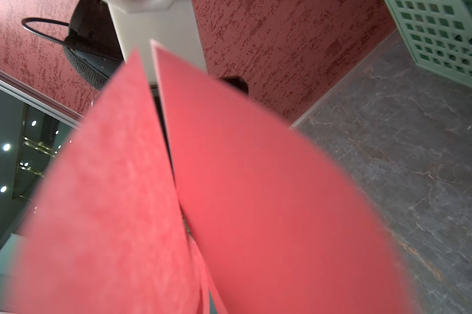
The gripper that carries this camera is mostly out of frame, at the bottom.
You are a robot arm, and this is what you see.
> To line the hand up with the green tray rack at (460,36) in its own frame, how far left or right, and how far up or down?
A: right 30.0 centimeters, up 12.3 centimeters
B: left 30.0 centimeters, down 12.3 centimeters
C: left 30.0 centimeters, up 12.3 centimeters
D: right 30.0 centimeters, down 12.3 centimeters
A: right 30.0 centimeters, up 12.3 centimeters
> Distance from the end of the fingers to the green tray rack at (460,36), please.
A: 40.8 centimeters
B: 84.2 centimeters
A: 40.8 centimeters
